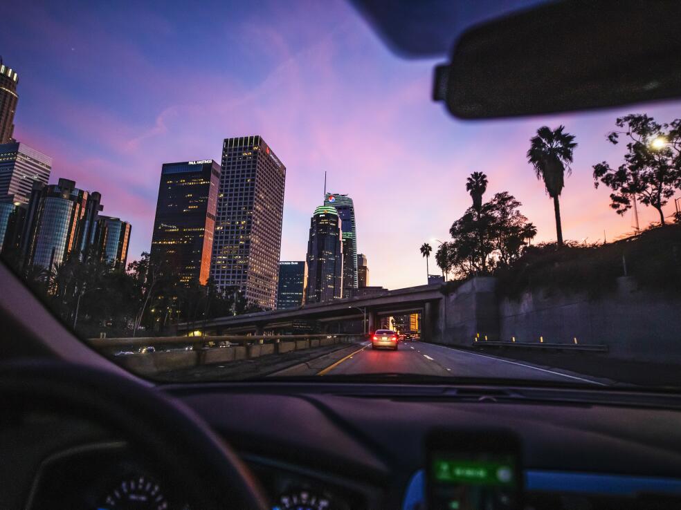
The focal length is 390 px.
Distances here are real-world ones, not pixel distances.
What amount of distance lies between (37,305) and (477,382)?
10.2 ft

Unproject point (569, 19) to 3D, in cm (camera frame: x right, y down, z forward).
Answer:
(190, -195, 326)

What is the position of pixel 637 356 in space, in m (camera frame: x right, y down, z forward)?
(13.47, 4.64, 17.92)

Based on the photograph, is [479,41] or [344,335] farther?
[344,335]

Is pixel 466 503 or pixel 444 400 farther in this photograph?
pixel 444 400

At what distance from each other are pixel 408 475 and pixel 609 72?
3899mm

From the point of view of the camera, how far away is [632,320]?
18752mm

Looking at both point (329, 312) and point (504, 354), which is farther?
point (329, 312)

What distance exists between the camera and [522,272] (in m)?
34.7

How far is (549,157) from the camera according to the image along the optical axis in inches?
1506

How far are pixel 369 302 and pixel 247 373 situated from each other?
6017 centimetres

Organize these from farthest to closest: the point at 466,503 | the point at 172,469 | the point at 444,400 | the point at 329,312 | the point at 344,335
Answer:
the point at 329,312, the point at 344,335, the point at 444,400, the point at 466,503, the point at 172,469

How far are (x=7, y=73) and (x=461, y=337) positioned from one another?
48.5 m

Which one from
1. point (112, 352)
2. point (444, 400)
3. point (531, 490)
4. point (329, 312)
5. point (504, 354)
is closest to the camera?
point (531, 490)

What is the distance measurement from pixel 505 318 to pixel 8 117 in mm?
41080

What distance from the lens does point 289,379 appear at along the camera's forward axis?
318 cm

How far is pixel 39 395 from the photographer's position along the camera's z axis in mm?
879

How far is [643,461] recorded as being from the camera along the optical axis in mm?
1882

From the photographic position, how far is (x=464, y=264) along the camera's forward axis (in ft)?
175

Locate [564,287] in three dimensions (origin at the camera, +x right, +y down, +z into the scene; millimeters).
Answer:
(15005, 2217, 26417)

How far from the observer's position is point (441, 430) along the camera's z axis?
1.32 metres

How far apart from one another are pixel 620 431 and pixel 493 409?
0.64m

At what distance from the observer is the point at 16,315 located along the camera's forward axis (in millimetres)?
2146
